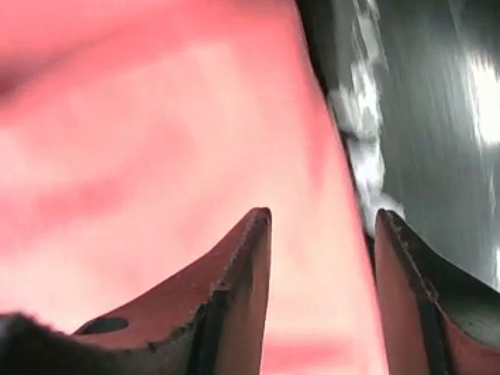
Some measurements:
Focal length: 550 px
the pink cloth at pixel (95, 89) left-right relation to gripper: Left.
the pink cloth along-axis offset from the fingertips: 90 millimeters.
